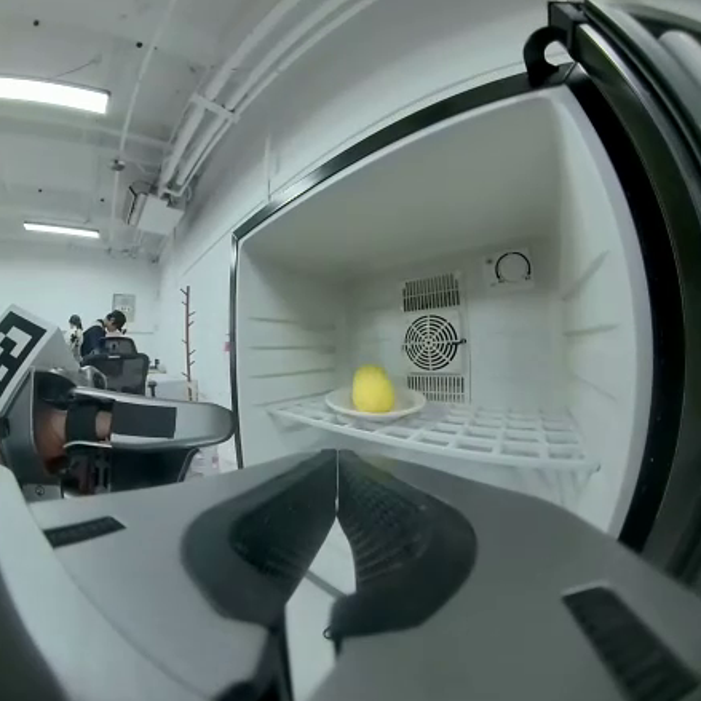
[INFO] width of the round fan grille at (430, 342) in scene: 78 mm
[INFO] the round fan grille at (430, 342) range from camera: 331 mm
